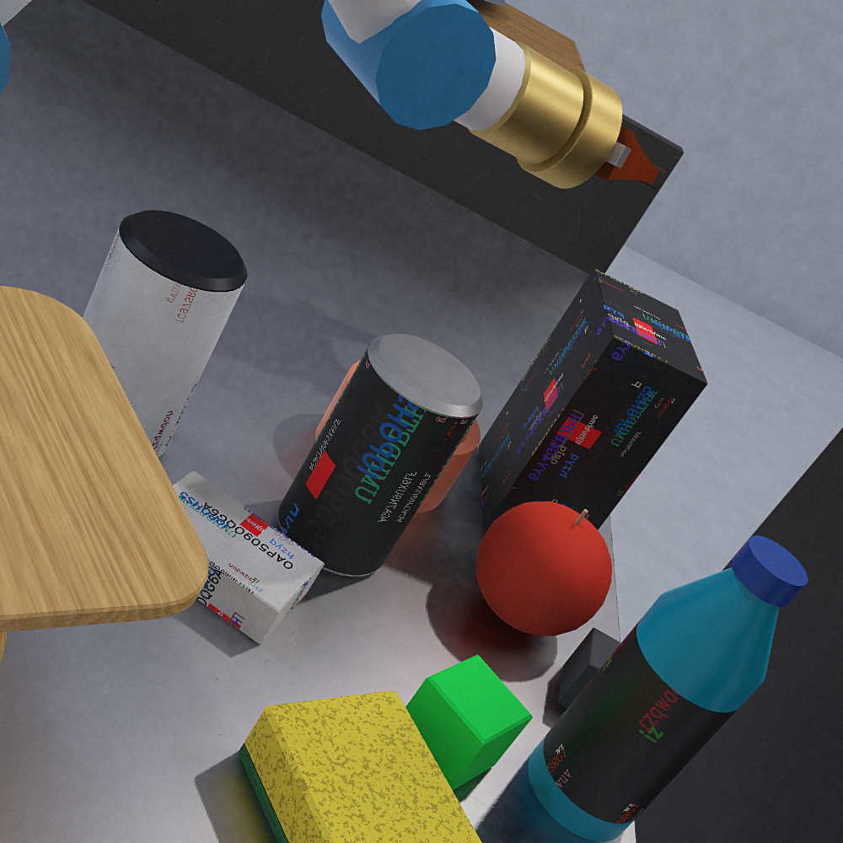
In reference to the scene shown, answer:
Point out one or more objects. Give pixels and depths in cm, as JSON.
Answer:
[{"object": "box", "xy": [245, 561], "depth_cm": 54.8}, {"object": "bottle", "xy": [663, 693], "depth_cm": 50.2}]

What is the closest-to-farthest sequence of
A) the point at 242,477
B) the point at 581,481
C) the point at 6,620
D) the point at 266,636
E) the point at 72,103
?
the point at 6,620, the point at 266,636, the point at 242,477, the point at 581,481, the point at 72,103

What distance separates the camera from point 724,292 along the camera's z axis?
13.057 feet

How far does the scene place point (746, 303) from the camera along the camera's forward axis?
4.001m

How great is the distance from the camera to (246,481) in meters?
0.640

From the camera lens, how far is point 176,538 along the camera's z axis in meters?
0.414

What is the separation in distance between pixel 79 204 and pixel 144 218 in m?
0.269

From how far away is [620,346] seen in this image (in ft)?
2.132

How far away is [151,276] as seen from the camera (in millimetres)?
533

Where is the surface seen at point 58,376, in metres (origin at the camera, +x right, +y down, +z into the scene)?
(-0.146, -0.018, 0.456)

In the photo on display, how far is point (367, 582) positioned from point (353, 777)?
16.7 centimetres

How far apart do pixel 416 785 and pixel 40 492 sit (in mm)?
199

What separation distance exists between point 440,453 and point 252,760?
0.179 meters

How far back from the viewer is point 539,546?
0.614 m

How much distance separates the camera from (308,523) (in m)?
0.598

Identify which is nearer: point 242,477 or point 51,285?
point 242,477

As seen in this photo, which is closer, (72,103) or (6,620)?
(6,620)

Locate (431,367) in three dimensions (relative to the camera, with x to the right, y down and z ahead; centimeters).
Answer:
(0.5, -2.7, 57.9)
